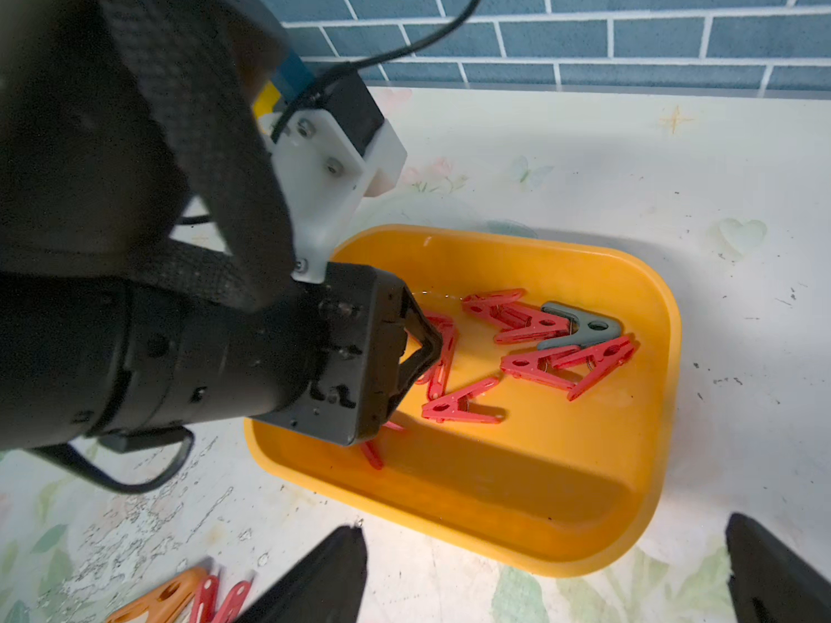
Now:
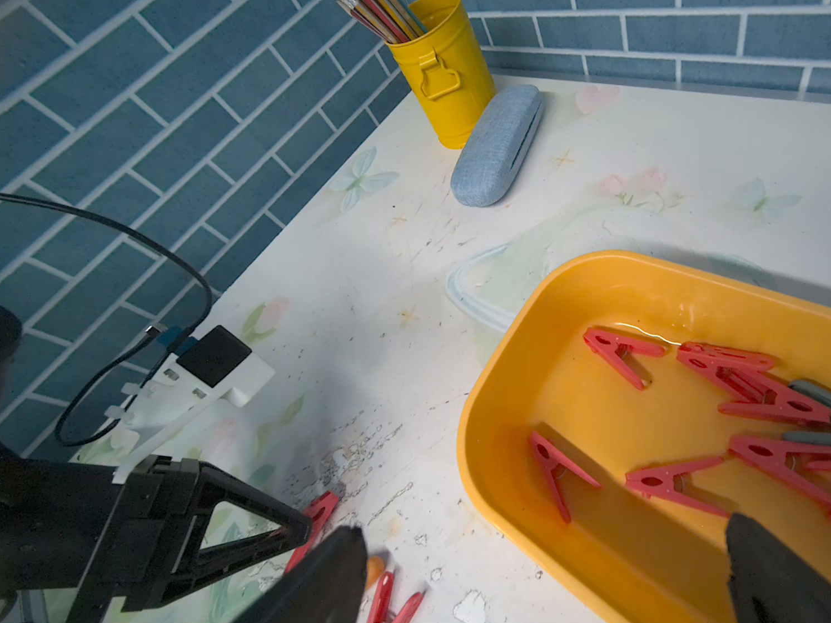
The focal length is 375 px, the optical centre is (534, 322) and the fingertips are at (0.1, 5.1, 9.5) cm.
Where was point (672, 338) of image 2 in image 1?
[458, 294]
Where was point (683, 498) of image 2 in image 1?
[468, 415]
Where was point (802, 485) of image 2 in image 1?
[550, 380]
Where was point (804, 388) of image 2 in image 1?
[550, 308]
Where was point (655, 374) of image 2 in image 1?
[446, 326]
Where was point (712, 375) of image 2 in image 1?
[487, 315]
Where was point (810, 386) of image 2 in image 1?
[554, 306]
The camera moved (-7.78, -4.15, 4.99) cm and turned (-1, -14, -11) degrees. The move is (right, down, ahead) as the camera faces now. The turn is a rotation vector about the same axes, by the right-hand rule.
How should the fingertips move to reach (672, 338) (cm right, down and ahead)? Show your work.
Same point in image 1: (458, 294)
Lens distortion: small
Without the rotation = (458, 294) rotated by (1, 14, 11) degrees = (557, 283)
Disparity in x = 557 - 672 = -115 px
Pixels from centre = 557 - 534 = 23 px
Depth = (focal length · move right - pixels from centre · move ahead) / disparity = (375 · (-7.78) - 23 · 4.99) / (-115) = (-2917.5 - 114.77) / (-115) = -3032.27 / (-115) = 26.4 cm
Right of the camera = (x - centre x) · depth / focal length = (672 - 534) · 26.4 / 375 = 9.7 cm
Down from the camera = (y - centre y) · depth / focal length = (338 - 322) · 26.4 / 375 = 1.1 cm
Offset = (right, down, depth) - fingertips = (9.7, 1.1, 26.4) - (0.1, 5.1, 9.5) = (9.6, -4.0, 16.9) cm
Between the fingers? no
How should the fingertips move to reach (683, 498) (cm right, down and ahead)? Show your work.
Same point in image 1: (468, 415)
Lens distortion: small
Without the rotation = (468, 415) rotated by (1, 14, 11) degrees = (544, 401)
Disparity in x = 544 - 683 = -139 px
Pixels from centre = 544 - 534 = 10 px
Depth = (focal length · move right - pixels from centre · move ahead) / disparity = (375 · (-7.78) - 10 · 4.99) / (-139) = (-2917.5 - 49.9) / (-139) = -2967.4 / (-139) = 21.3 cm
Right of the camera ≈ 8.5 cm
Down from the camera ≈ 9.3 cm
Offset = (right, down, depth) - fingertips = (8.5, 9.3, 21.3) - (0.1, 5.1, 9.5) = (8.4, 4.2, 11.8) cm
Between the fingers? no
